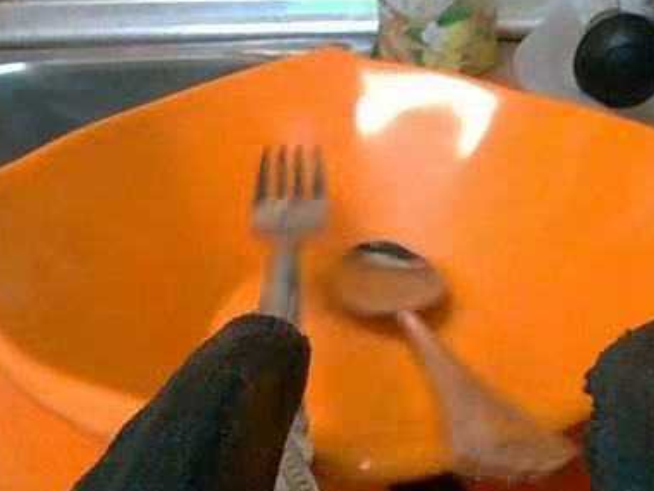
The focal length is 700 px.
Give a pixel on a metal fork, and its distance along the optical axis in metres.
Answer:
(284,205), 0.251 metres

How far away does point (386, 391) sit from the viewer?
203 mm

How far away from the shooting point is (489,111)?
253 millimetres

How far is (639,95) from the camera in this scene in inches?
13.09

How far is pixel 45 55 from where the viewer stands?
585 millimetres

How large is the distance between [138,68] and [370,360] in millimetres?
410

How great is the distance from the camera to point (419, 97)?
0.875ft

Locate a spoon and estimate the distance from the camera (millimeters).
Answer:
(393, 286), 231 millimeters

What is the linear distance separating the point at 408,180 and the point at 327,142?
3.4 cm

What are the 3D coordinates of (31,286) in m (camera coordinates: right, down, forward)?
(-0.073, 0.011, 0.181)

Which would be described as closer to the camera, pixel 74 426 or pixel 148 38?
pixel 74 426

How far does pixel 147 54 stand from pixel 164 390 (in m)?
0.520

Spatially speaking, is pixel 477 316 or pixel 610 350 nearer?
pixel 610 350

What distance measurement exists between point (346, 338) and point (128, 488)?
15.9cm

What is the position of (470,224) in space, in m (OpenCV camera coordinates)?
(0.051, -0.007, 0.246)

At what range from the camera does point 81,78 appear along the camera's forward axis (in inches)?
22.35

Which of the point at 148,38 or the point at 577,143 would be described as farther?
the point at 148,38

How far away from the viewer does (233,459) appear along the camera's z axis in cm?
7.3

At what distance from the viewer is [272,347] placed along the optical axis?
95 mm
